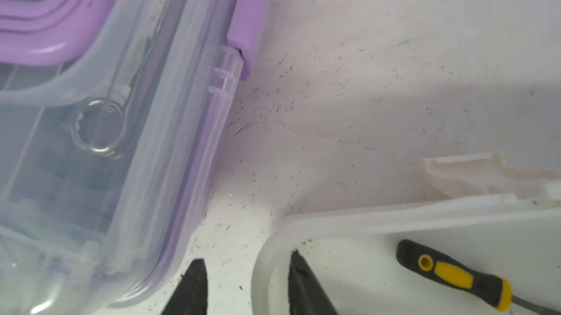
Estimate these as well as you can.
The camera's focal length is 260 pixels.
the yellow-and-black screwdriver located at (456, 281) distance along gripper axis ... 36 mm
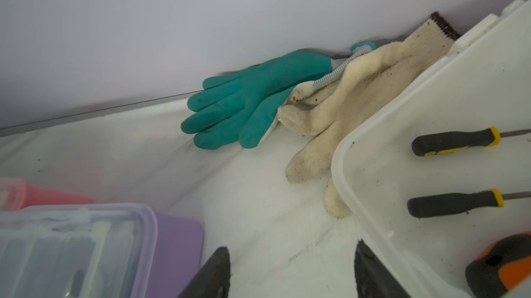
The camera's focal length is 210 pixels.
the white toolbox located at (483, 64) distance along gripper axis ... 159 mm
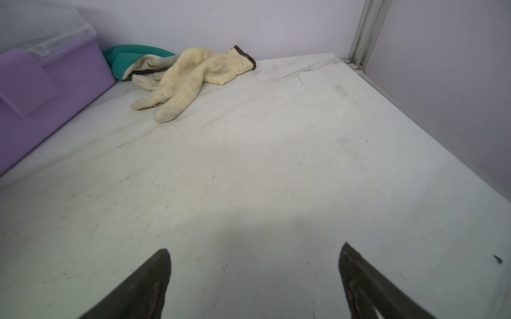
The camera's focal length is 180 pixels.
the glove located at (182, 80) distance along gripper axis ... 279 mm
